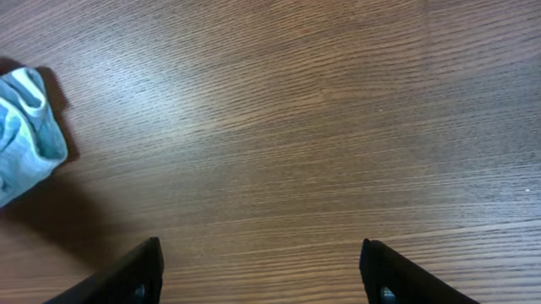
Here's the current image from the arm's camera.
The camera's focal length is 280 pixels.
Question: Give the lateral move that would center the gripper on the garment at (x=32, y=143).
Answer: Left 22.1 cm.

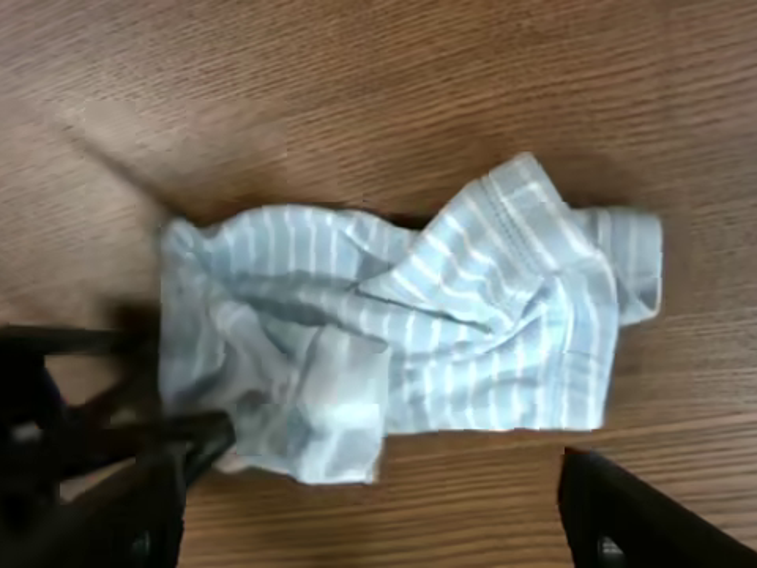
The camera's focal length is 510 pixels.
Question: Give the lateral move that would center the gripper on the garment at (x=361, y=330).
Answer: Left 1.0 cm.

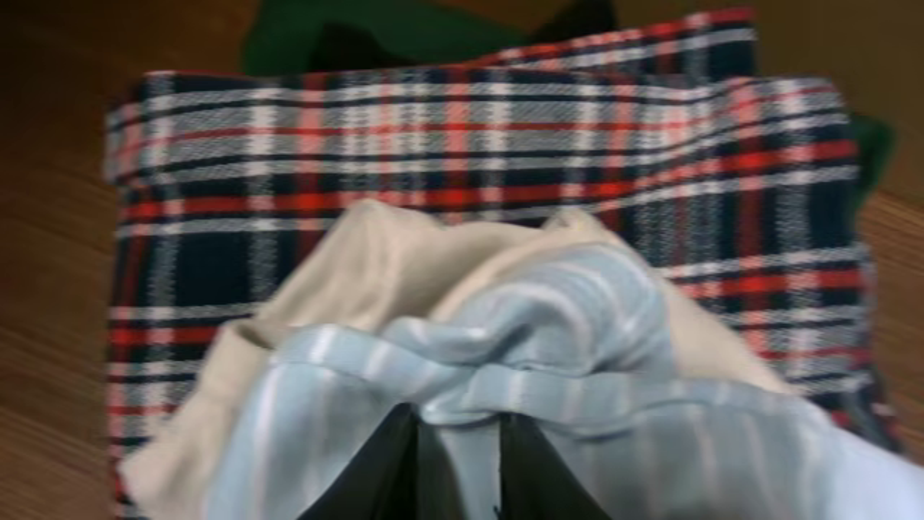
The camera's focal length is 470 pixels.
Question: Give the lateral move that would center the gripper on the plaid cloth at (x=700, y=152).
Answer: Right 7.1 cm.

